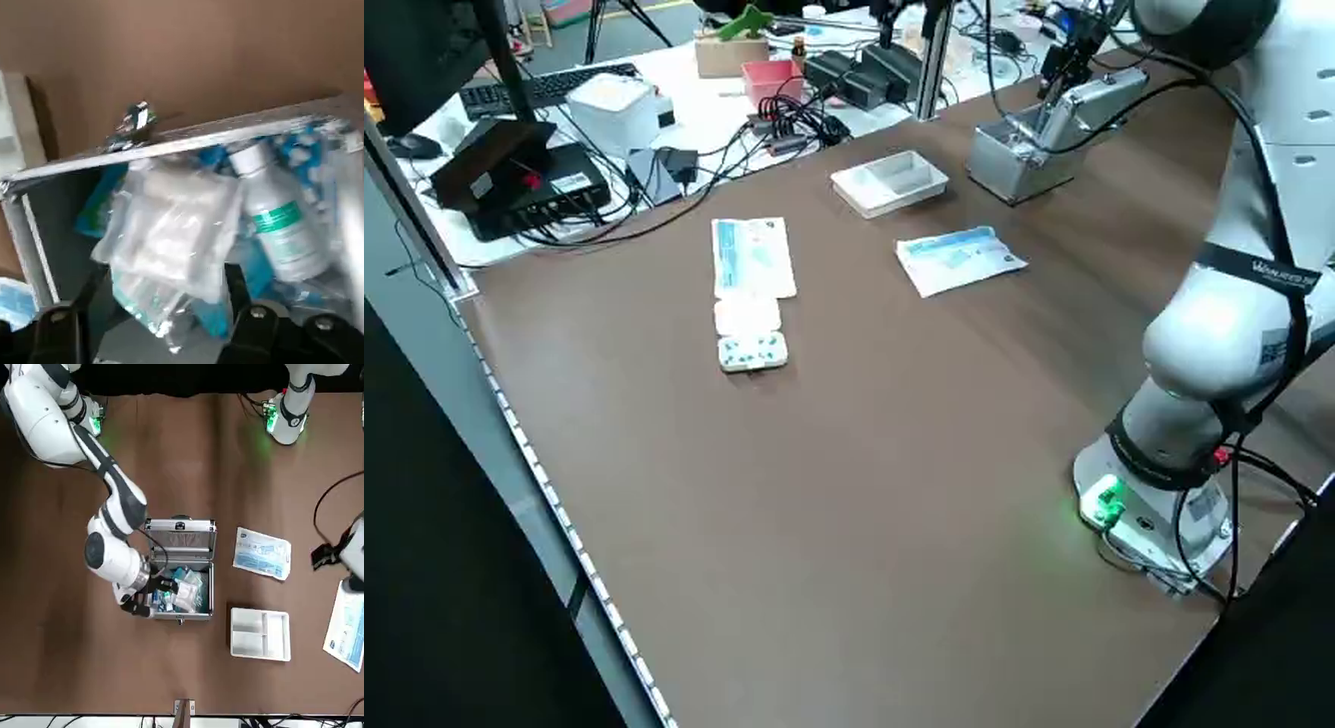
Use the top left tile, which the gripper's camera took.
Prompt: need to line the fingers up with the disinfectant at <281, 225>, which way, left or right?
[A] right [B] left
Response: A

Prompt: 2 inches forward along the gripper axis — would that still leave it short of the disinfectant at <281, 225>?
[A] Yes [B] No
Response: A

